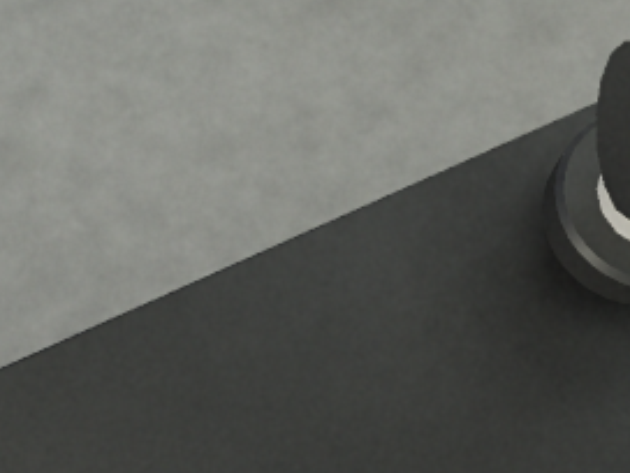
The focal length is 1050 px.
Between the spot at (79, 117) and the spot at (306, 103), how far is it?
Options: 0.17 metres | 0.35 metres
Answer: 0.35 metres
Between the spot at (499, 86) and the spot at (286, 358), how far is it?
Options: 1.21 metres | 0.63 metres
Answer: 1.21 metres
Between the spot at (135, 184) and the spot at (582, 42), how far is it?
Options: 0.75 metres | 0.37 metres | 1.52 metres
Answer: 0.75 metres
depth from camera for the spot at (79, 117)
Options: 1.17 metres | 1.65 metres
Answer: 1.65 metres
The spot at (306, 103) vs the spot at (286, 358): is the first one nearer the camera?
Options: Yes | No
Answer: No
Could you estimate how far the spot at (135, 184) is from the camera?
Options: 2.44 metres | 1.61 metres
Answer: 1.61 metres
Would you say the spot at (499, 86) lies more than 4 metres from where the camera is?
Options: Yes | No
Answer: No
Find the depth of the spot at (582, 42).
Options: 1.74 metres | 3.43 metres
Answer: 1.74 metres
